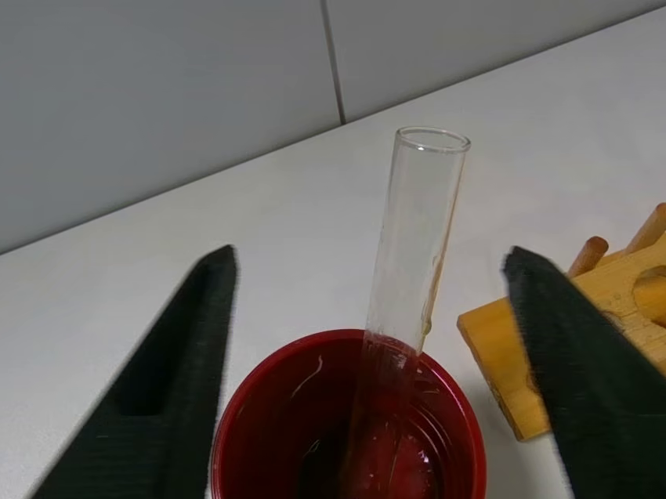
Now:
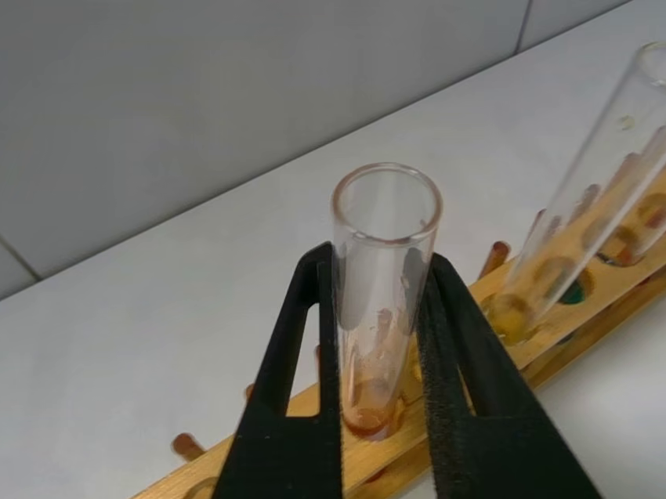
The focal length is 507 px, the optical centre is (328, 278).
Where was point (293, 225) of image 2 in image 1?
[595, 97]
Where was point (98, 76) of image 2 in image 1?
out of view
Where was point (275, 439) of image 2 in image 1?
on the gripper
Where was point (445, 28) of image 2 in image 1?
out of view
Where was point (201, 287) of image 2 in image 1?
[502, 146]
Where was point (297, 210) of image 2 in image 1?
[599, 83]
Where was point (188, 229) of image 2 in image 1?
[483, 92]
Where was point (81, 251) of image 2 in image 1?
[381, 101]
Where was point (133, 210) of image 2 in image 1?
[439, 65]
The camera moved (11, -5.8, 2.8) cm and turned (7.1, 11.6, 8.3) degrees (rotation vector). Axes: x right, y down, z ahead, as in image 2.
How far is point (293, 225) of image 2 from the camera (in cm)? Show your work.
In image 1: (595, 97)
Lens distortion: small
Without the rotation = (595, 97) rotated by (-7.1, -11.6, -8.3) degrees = (447, 150)
Parallax in x = 447 - 293 = 154 px
Pixels from centre = 447 - 328 = 119 px
Depth = (focal length · move right - pixels from centre · move ahead) / parallax = (507 · 11 - 119 · 2.8) / 154 = (5577 - 333.2) / 154 = 5243.8 / 154 = 34.1 cm
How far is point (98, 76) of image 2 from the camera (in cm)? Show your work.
In image 1: out of view, so can't triangulate
Depth by eye ≈ 25.0 cm
